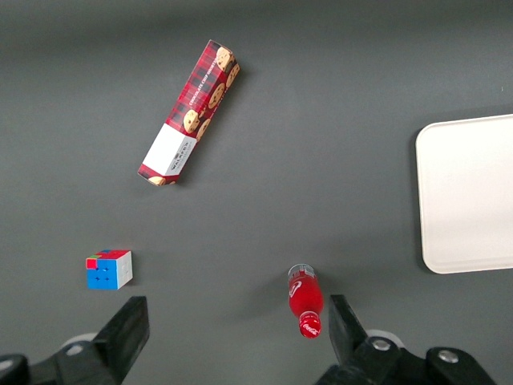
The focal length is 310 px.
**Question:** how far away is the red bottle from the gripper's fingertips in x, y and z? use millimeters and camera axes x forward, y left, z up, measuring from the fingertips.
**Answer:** [301, -81, -105]

